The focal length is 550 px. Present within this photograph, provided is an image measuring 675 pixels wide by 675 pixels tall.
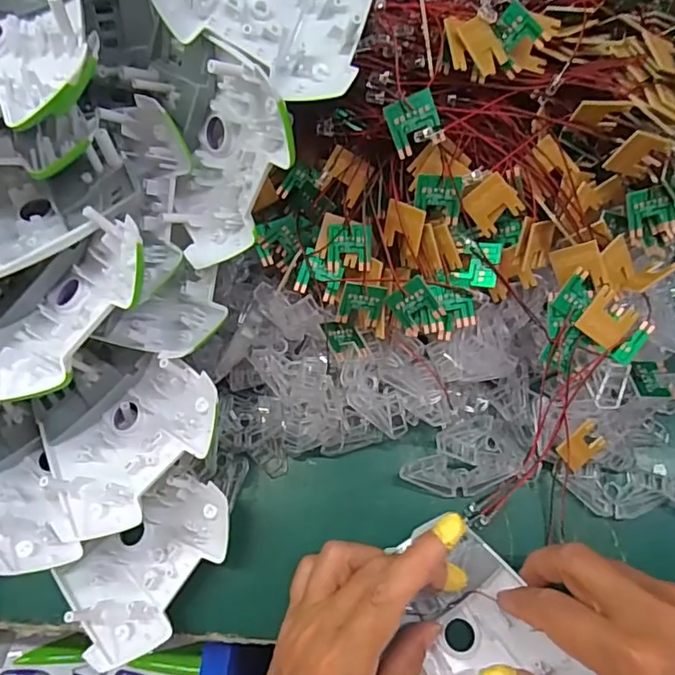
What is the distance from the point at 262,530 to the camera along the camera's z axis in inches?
13.01

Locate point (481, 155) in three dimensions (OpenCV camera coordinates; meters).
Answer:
(0.076, -0.096, 0.290)

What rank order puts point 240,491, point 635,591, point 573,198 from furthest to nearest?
point 240,491 → point 573,198 → point 635,591

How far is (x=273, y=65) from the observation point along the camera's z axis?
0.258m

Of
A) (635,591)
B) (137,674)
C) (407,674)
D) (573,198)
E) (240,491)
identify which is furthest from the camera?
(137,674)

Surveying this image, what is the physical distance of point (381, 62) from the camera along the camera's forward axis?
27.2cm

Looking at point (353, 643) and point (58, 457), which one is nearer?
point (353, 643)

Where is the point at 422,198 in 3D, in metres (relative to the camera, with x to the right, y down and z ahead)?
(0.044, -0.073, 0.286)

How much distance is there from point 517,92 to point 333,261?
5.05 inches

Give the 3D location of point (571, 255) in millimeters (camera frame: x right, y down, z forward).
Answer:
(126, -44, 294)

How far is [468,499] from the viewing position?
0.322m

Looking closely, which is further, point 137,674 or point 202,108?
point 137,674

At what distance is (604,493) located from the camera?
323 millimetres

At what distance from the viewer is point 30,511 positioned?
11.56 inches

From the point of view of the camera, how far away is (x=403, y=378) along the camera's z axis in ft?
1.034

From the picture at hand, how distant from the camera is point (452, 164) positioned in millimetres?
283

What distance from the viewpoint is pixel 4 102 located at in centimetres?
21.6

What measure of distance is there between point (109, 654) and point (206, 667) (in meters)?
0.088

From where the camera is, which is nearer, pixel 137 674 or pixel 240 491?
pixel 240 491

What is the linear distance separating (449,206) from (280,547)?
22.0cm

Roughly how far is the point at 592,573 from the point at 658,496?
100 millimetres

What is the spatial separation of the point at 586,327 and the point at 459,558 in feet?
0.476

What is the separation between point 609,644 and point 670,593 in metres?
0.039
